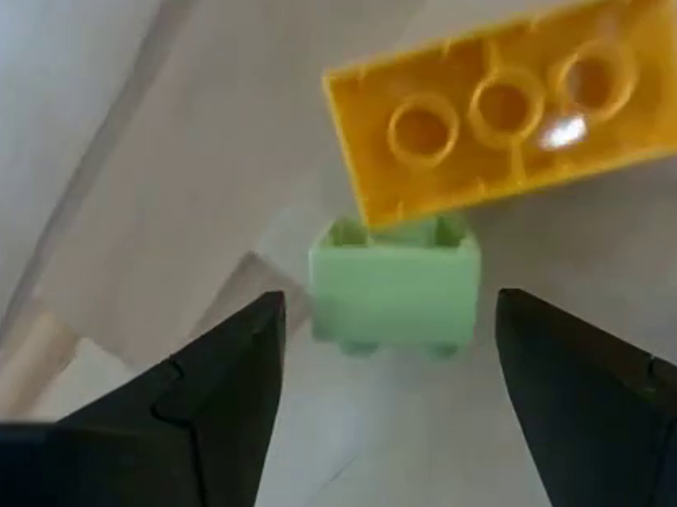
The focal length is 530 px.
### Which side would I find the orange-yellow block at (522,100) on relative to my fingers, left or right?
right

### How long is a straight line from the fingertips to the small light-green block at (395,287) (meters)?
0.012

